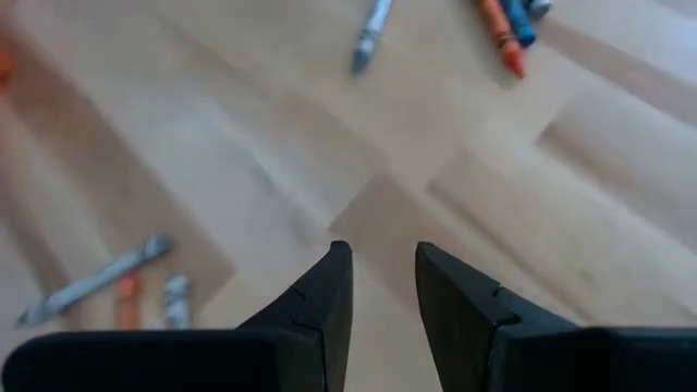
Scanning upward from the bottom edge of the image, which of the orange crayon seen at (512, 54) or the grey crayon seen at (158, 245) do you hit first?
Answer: The grey crayon.
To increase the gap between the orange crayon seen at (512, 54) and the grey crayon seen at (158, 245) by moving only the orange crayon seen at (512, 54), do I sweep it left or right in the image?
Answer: Right.
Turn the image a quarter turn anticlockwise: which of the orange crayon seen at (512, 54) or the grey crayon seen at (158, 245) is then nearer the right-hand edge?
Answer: The grey crayon.
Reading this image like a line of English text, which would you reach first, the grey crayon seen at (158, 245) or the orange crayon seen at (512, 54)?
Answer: The grey crayon.
